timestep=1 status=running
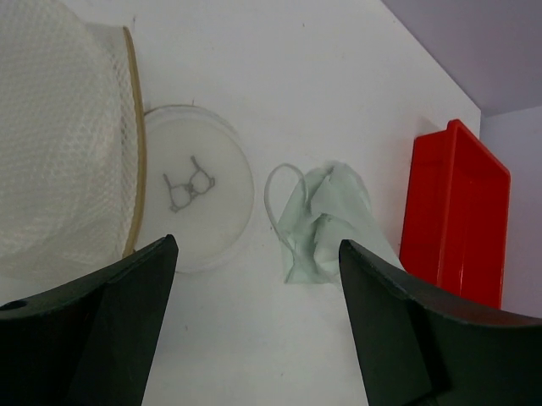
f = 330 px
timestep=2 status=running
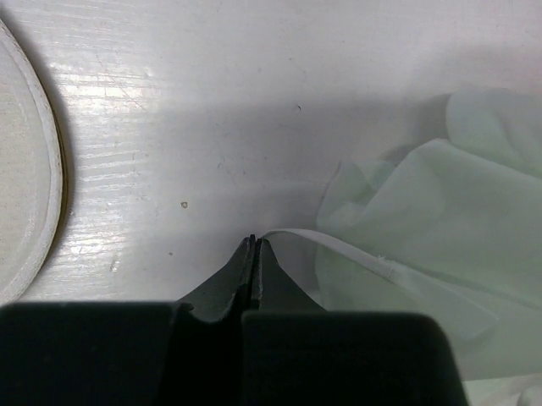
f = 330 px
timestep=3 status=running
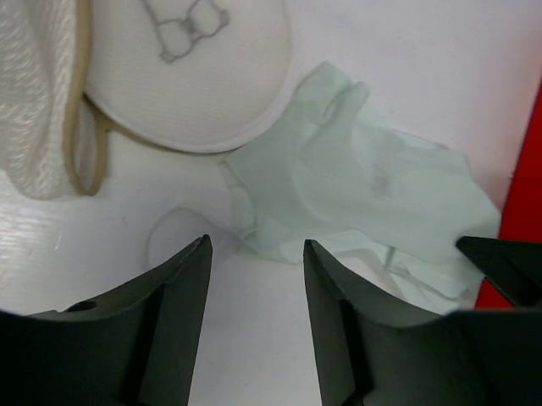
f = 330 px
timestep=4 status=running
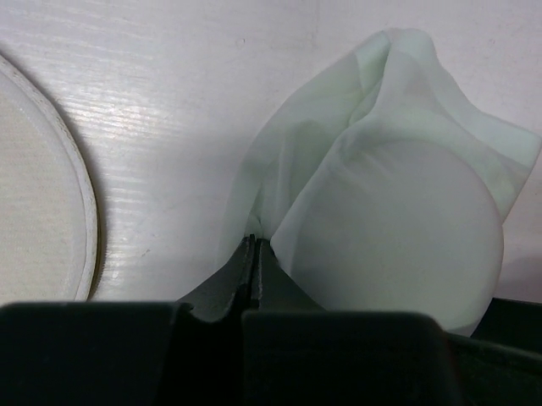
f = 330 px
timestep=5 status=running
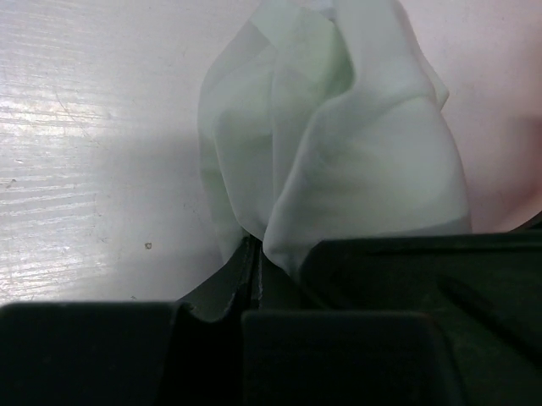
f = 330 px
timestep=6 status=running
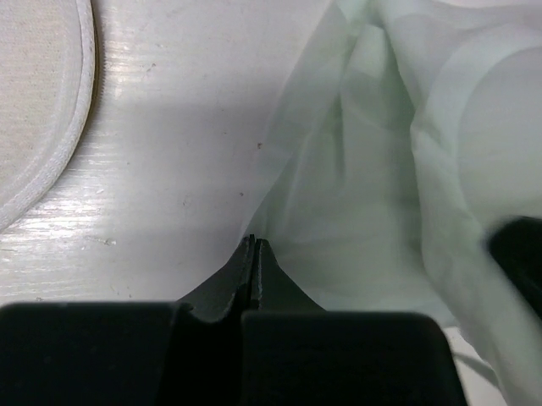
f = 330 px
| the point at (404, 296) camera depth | 16.9cm |
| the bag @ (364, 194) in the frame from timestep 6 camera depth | 15.6cm |
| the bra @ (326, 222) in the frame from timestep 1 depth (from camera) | 45.4cm |
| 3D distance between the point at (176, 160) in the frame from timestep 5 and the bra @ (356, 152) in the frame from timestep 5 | 7.7cm |
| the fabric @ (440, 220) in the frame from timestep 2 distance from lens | 16.5cm |
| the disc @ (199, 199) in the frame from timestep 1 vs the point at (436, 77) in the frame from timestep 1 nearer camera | The disc @ (199, 199) in the frame from timestep 1 |
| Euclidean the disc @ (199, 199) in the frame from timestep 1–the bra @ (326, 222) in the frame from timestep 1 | 19.3cm |
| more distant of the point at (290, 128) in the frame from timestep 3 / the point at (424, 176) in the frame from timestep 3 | The point at (424, 176) in the frame from timestep 3 |
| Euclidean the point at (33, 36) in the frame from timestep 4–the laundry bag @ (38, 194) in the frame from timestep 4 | 5.8cm |
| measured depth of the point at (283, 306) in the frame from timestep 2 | 7.6cm |
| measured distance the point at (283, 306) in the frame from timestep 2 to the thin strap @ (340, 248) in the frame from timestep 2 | 9.0cm |
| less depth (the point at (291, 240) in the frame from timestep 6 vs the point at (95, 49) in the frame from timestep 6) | The point at (95, 49) in the frame from timestep 6 |
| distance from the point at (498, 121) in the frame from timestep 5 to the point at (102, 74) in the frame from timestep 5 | 21.6cm |
